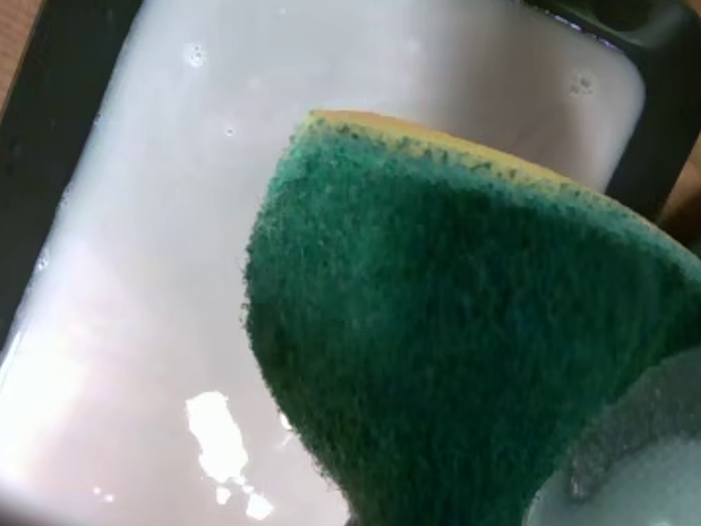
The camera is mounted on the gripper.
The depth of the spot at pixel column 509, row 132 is 8.9 inches.
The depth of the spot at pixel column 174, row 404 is 9.5 inches.
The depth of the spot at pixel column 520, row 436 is 2.6 inches.
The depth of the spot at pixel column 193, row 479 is 9.6 inches.
